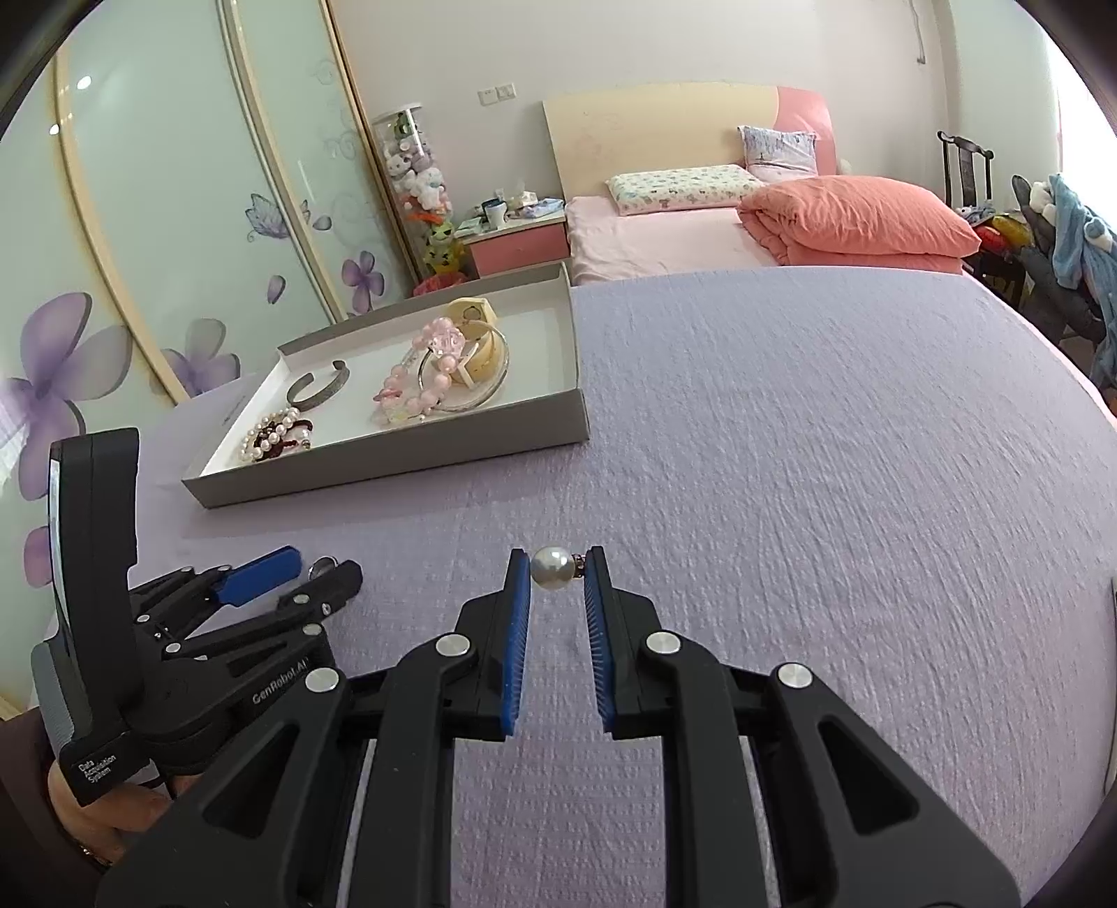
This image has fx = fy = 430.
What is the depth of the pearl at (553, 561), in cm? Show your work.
True size ≈ 1.3 cm
Edges: (553, 545), (553, 589)
Size in pixels = 589 - 545 = 44 px
Distance from the camera = focal length × true size / size in pixels = 430 × 1.3 / 44 = 12.7 cm
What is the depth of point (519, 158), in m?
1.76
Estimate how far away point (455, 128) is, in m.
1.63
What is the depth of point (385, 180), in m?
1.77
